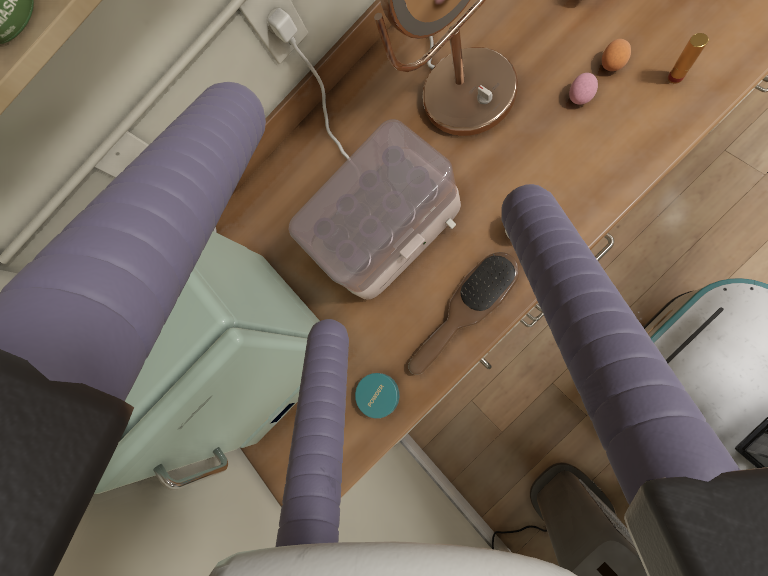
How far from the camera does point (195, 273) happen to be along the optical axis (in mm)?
418

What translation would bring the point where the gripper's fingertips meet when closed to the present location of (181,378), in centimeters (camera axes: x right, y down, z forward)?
(-19.0, 10.9, 25.1)

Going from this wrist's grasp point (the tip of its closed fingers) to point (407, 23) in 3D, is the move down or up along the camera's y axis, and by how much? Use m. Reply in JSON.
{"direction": "up", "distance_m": 0.299}

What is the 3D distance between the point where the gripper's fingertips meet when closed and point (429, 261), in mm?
519

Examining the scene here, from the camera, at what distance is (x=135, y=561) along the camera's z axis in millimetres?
411

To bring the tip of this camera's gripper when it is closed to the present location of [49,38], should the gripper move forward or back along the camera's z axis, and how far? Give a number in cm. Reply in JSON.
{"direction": "forward", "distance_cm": 21.3}

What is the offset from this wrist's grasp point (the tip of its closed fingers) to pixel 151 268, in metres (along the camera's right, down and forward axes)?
(-0.025, 0.019, -0.086)

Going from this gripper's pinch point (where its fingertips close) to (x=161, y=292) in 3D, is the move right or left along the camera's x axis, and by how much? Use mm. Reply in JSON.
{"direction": "left", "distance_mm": 24}

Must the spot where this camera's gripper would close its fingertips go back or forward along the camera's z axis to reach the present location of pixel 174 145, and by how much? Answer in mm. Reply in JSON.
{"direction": "back", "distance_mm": 68}

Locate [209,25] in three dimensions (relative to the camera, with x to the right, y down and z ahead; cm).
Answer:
(-23.5, -35.3, 54.2)

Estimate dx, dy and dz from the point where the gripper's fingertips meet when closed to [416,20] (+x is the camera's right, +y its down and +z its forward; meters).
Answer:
(0.046, -0.307, 0.356)

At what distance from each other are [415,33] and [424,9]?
2.7 centimetres

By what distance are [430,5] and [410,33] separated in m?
0.038

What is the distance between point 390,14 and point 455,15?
0.125 meters

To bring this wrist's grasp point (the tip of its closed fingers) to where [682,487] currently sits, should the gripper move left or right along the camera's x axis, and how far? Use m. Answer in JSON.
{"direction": "right", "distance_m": 0.049}

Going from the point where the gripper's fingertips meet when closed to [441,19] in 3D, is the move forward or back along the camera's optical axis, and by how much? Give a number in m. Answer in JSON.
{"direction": "forward", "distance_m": 0.386}

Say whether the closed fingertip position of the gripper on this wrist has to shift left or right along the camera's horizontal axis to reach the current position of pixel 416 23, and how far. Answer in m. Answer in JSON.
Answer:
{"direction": "right", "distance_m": 0.046}

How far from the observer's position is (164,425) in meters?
0.392

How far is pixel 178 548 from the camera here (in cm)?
45.7

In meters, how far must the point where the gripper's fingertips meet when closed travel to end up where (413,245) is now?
0.451
